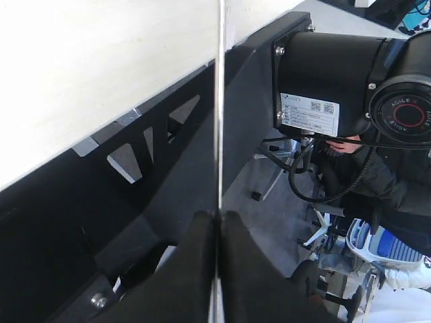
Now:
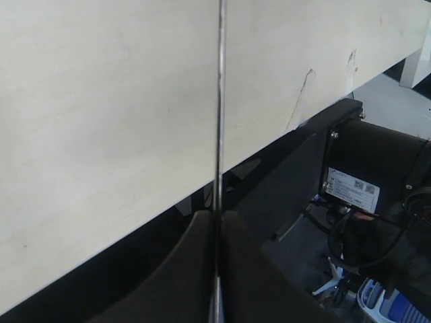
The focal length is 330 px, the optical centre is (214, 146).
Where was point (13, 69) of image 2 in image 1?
out of view
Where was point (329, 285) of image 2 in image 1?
[319, 234]
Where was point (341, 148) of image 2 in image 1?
[290, 66]
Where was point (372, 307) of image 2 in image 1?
[361, 247]
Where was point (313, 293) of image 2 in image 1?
[304, 243]
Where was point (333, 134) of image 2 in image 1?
[278, 50]
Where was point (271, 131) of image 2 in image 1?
[197, 50]
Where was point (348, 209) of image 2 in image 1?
[310, 139]
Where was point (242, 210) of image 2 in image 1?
[189, 159]
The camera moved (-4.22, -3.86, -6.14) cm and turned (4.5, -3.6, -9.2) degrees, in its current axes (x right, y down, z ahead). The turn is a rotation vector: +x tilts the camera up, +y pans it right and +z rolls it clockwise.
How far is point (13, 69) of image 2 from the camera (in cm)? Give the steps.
Same point in image 1: out of view, so can't triangulate
Depth ~ 14.6 cm
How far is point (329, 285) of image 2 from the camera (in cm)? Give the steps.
Same point in image 1: (319, 234)
Lens distortion: small
Without the rotation = (319, 234) rotated by (-4.5, 3.6, 9.2) degrees = (327, 283)
Shift in x = 327 - 329 = -2 px, too small to triangulate
Depth ~ 313.4 cm
